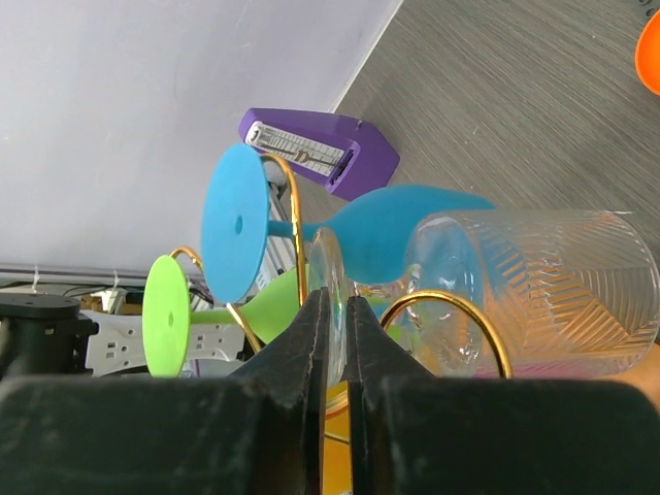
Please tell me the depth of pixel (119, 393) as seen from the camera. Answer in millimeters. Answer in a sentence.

Measured from the camera, pixel (119, 393) is 34 millimeters away.

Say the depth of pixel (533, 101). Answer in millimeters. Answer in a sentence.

Pixel (533, 101) has a depth from the camera of 464 millimeters.

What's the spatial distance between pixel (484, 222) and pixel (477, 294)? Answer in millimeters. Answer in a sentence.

The vector from pixel (484, 222) to pixel (477, 294) has a length of 30 millimeters.

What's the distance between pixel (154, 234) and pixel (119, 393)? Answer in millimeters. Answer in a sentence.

In the real scene, pixel (154, 234) and pixel (119, 393) are separated by 901 millimeters, point to point.

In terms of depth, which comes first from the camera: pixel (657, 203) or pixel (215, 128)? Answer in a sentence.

Between pixel (657, 203) and pixel (215, 128), the one that comes first in depth is pixel (657, 203).

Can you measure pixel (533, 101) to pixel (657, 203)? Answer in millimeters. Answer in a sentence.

The straight-line distance between pixel (533, 101) and pixel (657, 203) is 165 millimeters.

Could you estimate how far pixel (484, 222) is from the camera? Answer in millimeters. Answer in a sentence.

Pixel (484, 222) has a depth from the camera of 165 millimeters.

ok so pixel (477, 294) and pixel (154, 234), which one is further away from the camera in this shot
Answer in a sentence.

In this photo, of pixel (477, 294) and pixel (154, 234), the more distant one is pixel (154, 234).

